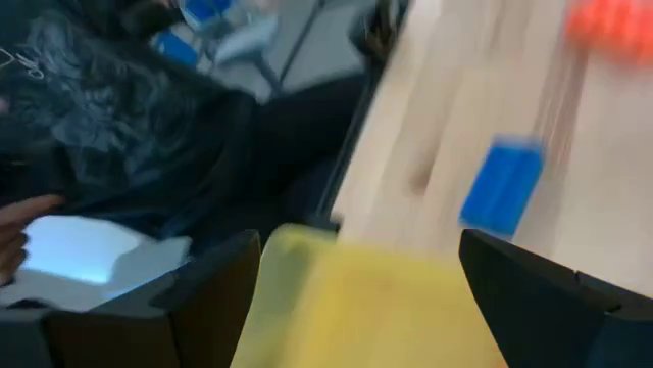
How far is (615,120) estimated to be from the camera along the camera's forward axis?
0.203m

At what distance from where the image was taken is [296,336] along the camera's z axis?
0.898ft

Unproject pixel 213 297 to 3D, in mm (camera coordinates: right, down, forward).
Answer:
(-25, 25, 73)

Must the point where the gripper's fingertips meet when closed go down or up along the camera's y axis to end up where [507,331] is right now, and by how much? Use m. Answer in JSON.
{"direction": "down", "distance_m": 0.018}

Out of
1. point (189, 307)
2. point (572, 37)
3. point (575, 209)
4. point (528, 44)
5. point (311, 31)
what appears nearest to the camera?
point (189, 307)

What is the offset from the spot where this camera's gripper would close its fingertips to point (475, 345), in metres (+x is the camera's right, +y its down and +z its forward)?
(0.079, 0.078, 0.088)

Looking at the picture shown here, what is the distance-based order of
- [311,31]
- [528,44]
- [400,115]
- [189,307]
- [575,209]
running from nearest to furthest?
[189,307] < [575,209] < [528,44] < [400,115] < [311,31]

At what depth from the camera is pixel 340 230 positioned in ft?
0.990

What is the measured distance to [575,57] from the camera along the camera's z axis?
23.5 centimetres

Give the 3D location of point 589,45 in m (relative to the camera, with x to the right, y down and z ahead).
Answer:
(0.187, -0.100, 0.234)

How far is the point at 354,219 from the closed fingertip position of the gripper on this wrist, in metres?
0.190

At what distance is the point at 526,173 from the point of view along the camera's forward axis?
210mm

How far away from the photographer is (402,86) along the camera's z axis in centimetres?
33.3

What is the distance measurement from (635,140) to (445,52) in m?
0.174

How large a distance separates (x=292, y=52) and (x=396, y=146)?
6.468ft

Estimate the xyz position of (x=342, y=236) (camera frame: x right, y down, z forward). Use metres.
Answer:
(0.012, 0.046, 0.298)

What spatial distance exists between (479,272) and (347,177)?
23.5 centimetres

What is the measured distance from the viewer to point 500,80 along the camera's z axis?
26.7 centimetres

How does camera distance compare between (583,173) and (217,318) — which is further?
(583,173)

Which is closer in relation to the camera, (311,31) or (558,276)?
(558,276)

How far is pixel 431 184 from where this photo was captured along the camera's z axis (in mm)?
265

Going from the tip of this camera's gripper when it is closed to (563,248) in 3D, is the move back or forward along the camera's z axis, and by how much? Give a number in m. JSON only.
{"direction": "forward", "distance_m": 0.082}

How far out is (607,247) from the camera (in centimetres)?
17.9

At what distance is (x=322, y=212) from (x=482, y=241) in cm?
23.4

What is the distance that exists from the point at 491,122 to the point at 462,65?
7.2 centimetres

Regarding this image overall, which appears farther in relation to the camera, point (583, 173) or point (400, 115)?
point (400, 115)

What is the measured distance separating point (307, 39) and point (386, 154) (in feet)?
6.375
